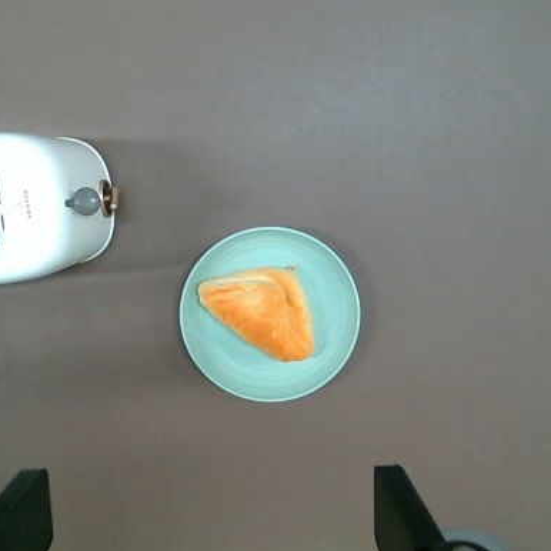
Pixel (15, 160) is sixteen centimetres above the work surface.
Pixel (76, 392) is zero centimetres above the work surface.
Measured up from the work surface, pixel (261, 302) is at four centimetres.
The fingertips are forty-seven centimetres off the work surface.
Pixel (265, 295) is four centimetres above the work surface.
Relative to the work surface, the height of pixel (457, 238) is zero centimetres.
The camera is sixty-one centimetres above the work surface.
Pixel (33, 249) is sixteen centimetres above the work surface.
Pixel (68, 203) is fifteen centimetres above the work surface.
